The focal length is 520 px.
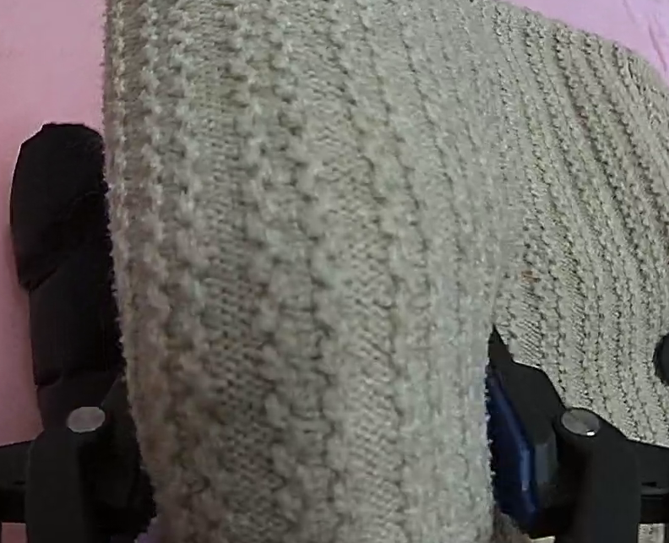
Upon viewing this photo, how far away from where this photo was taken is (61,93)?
1.144 ft

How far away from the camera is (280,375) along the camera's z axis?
63 mm

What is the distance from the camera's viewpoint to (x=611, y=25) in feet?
2.27

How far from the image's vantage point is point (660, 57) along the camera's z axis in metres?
0.71

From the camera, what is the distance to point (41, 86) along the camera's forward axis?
0.34 metres

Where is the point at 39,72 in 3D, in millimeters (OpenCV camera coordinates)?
(-240, -152, 347)

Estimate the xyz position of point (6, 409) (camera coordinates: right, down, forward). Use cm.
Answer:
(-20.3, 9.5, 27.2)

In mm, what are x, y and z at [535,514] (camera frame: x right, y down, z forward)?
(32, 40, 72)

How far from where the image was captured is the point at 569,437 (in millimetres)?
77

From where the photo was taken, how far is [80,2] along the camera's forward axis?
0.38 meters

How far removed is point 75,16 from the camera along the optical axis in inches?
14.71

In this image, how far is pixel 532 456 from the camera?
0.250 ft
